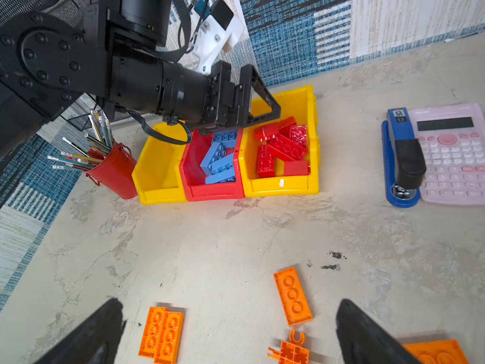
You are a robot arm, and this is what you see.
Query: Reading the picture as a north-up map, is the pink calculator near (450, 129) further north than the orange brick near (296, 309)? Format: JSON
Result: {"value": "yes"}
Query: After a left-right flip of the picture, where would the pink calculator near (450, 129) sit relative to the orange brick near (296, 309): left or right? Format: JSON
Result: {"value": "left"}
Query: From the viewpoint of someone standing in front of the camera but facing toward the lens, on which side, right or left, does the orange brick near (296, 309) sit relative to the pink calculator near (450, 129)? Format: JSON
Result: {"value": "right"}
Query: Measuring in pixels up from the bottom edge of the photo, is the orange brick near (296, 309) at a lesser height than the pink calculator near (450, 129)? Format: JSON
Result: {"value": "yes"}
